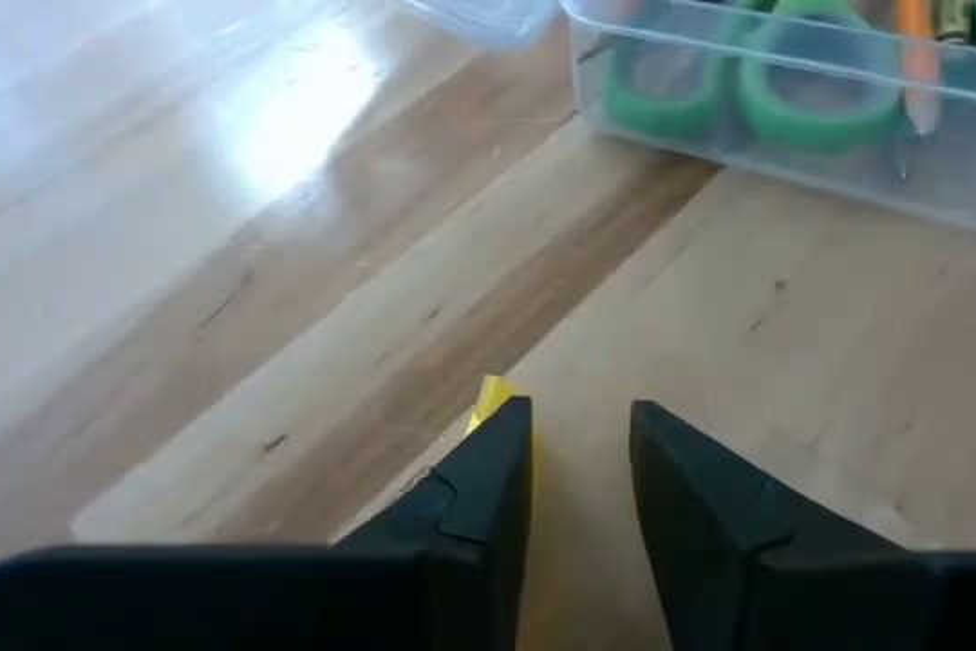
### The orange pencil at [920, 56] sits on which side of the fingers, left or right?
right

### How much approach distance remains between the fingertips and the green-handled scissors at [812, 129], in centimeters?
4.8

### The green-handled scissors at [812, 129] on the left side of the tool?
no

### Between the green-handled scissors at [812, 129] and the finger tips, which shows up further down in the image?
the finger tips

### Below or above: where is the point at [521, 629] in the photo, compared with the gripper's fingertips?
below

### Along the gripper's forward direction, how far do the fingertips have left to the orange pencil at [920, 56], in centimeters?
4.3

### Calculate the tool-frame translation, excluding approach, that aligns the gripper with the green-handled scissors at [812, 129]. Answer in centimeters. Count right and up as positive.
[5.5, 5.3]

